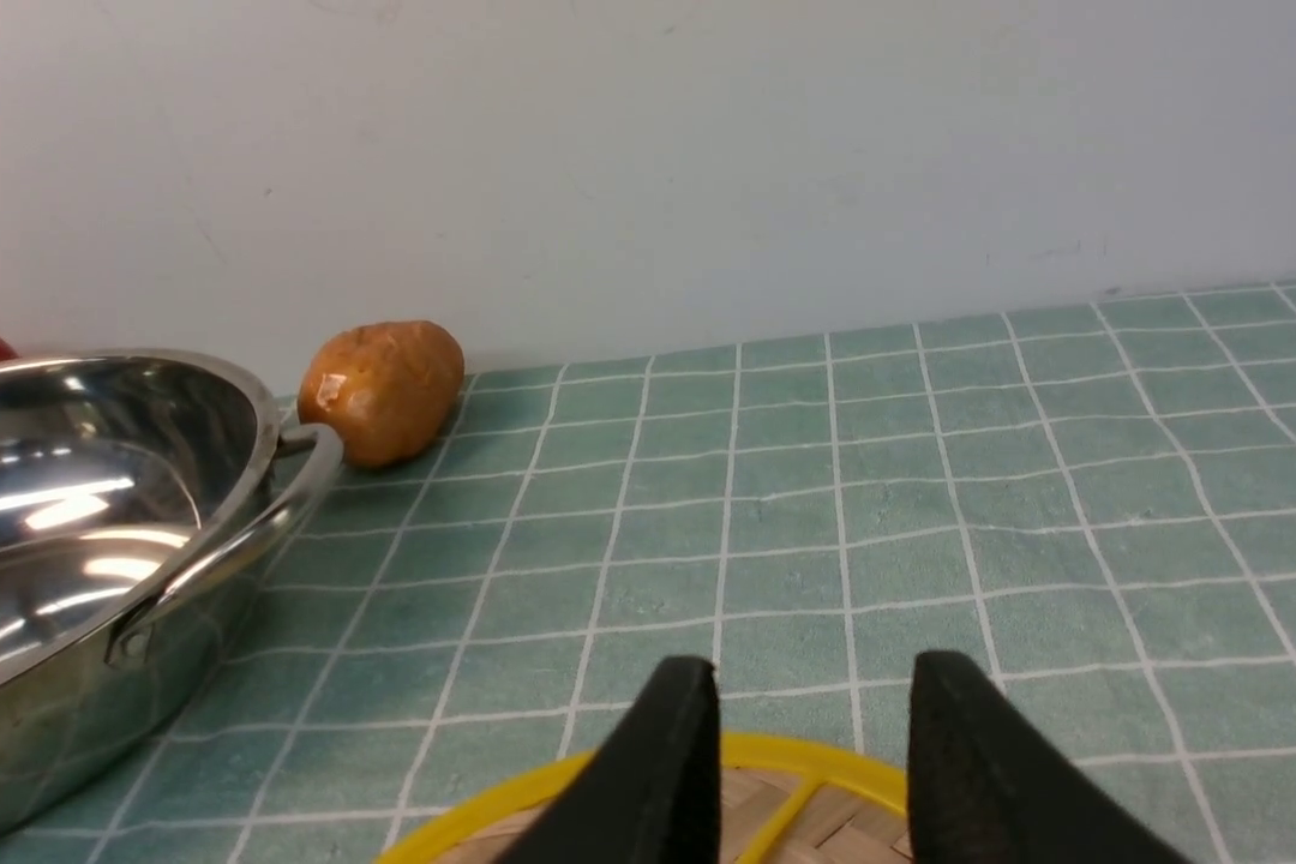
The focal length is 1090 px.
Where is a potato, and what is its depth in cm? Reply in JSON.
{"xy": [385, 389], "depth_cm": 46.1}
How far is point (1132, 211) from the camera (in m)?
0.520
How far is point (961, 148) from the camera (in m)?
0.503
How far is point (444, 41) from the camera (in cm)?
47.9
